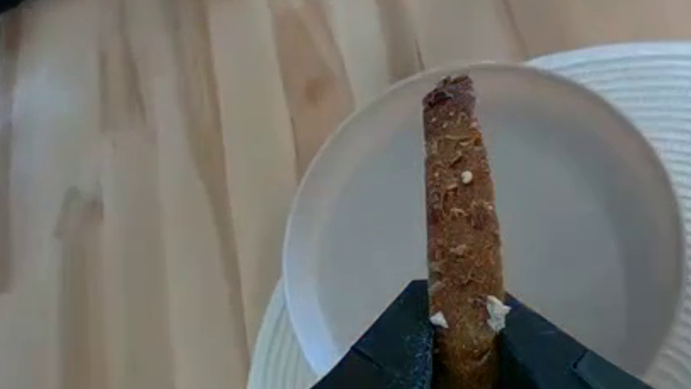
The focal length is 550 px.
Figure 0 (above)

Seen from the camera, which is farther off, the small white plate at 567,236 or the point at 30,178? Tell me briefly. That's the point at 30,178.
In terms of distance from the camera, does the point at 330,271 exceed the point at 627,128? yes
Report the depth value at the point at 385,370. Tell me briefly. Looks like 2.7 in.
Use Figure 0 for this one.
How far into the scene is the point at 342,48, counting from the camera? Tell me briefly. 13.5 in or so.
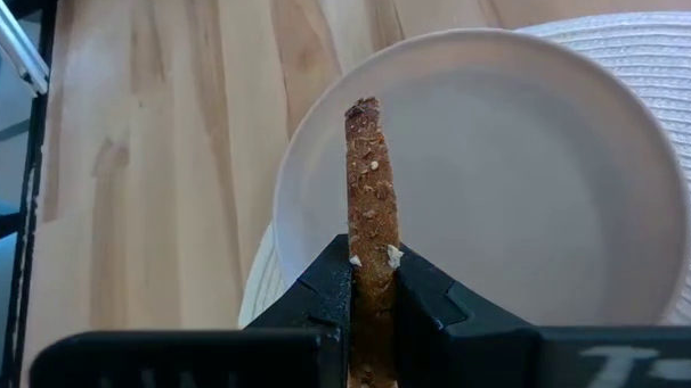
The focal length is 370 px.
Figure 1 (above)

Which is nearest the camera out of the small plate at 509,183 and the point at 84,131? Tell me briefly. The small plate at 509,183, by the look of it.
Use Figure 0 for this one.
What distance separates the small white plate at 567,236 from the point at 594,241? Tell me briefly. The distance is about 0.5 in.
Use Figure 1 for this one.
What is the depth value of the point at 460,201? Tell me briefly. Somewhere near 7.8 in.
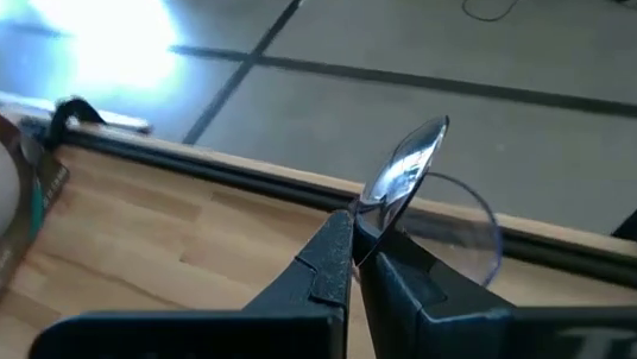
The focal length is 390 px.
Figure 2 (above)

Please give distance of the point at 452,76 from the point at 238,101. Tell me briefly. approx 39.4 in
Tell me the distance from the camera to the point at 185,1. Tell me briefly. Its depth is about 101.7 in.
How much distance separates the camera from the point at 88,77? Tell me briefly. It's about 88.6 in away.
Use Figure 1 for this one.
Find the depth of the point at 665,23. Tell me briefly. 7.5 in, roughly.
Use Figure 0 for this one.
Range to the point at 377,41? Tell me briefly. It's about 13.2 in away.
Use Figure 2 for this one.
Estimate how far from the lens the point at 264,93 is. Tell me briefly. Roughly 73.2 in.
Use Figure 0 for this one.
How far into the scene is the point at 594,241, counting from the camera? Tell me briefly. Maybe 9.7 in.
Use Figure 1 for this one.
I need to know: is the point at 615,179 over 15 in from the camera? no
